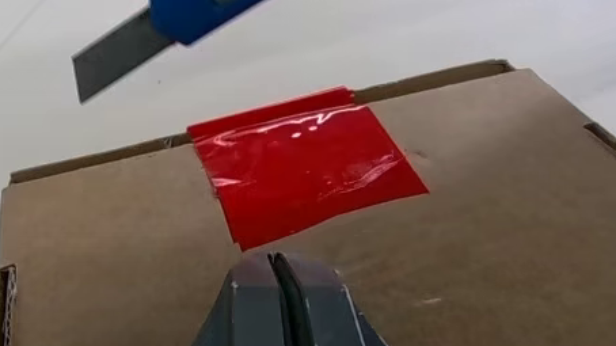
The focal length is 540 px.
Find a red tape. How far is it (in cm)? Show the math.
Location: (303, 170)
Endpoints: (213, 190), (388, 133)
Size in the image = sqrt((388 - 213)**2 + (190 - 133)**2) = 184 px
Physical size ~ 4.8 cm
Distance from the camera = focal length * physical size / size in the image = 540 * 4.8 / 184 = 14.1 cm
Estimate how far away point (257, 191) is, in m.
0.13
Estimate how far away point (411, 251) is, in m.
0.12
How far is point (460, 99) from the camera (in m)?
0.14
